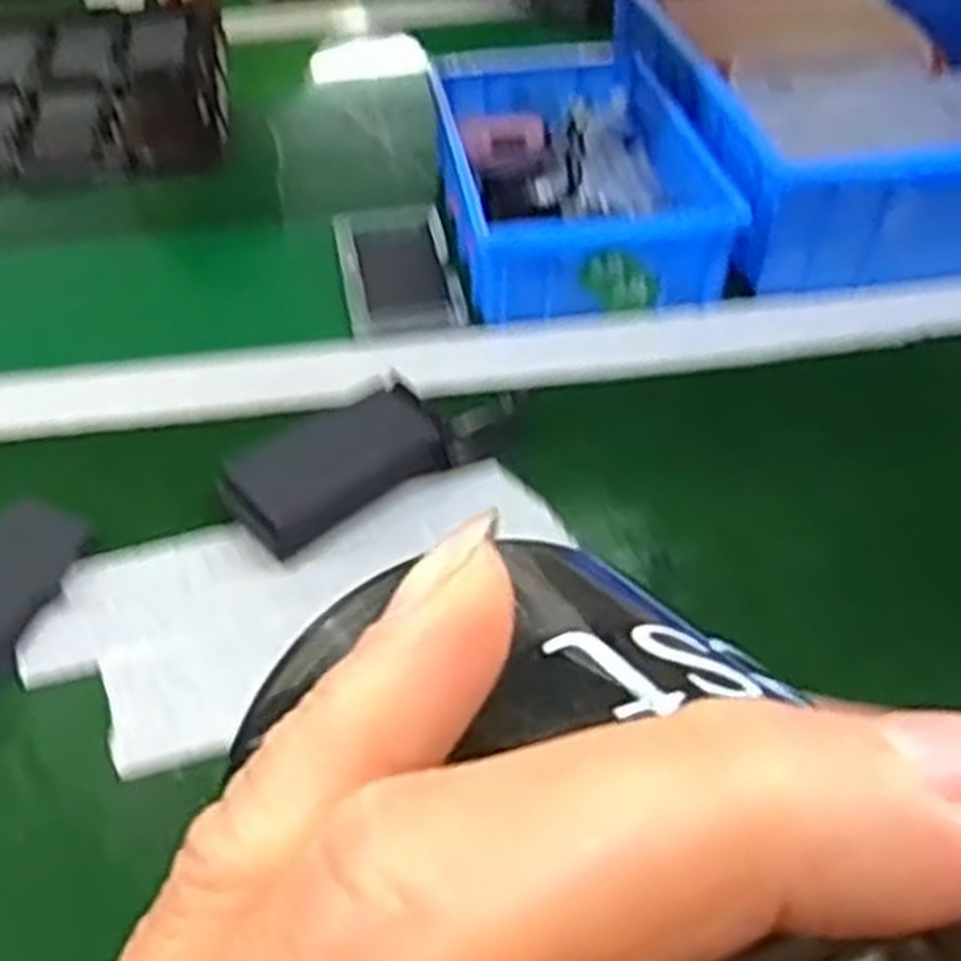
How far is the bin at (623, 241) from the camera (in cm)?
62.3
